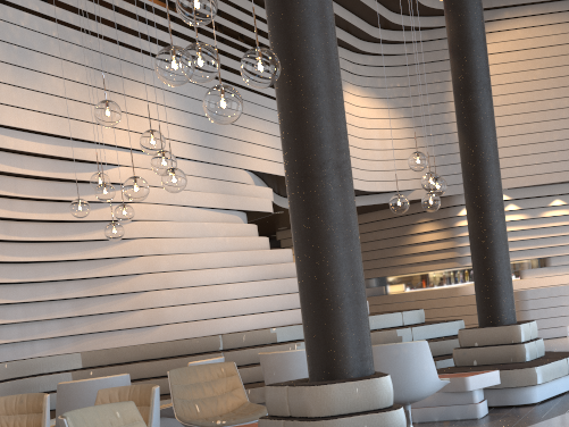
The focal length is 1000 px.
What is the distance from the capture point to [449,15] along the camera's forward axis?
982cm

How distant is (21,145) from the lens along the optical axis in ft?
29.3

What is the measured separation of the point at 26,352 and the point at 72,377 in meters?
0.50

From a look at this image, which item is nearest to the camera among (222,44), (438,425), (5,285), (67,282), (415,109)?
(438,425)

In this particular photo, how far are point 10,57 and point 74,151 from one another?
1.08 m

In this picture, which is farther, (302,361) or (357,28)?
(357,28)

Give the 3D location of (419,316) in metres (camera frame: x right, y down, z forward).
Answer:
(1.57, 1.19, 11.57)

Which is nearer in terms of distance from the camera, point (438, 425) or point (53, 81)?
point (438, 425)

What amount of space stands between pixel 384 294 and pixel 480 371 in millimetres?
11641

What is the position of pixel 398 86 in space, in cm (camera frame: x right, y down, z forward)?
(200, -220, 1782)

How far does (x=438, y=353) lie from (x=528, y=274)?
7.94 m

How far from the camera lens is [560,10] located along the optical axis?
17.3m

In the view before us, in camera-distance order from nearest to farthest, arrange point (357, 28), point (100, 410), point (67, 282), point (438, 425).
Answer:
1. point (100, 410)
2. point (438, 425)
3. point (67, 282)
4. point (357, 28)

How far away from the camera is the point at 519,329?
920 centimetres

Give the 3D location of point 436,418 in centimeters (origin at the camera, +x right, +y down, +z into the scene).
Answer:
(130, 175, 839)

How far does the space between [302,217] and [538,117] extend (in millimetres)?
12661

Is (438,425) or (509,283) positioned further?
(509,283)

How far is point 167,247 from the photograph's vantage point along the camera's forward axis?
10.7 m

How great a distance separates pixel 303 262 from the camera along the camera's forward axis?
554 centimetres

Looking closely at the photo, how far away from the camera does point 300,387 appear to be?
17.5 ft

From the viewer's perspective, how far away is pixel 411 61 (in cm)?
1776

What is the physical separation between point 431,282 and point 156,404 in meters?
13.8

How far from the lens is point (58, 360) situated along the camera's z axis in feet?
32.9
